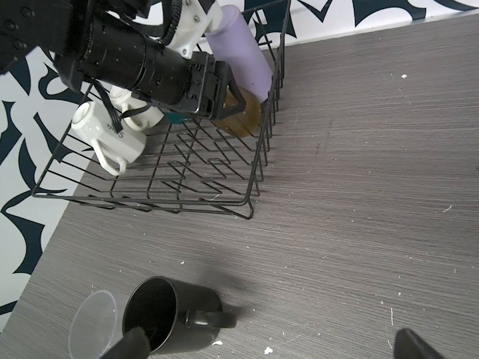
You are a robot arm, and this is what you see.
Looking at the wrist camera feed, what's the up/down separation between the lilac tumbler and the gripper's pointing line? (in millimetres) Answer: Up by 101 millimetres
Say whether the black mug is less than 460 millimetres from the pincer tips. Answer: Yes
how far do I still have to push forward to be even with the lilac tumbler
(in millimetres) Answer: 366 millimetres
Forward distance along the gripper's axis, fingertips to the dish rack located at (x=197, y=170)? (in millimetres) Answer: 401 millimetres
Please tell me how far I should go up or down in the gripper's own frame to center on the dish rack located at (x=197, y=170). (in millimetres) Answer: Down by 99 millimetres
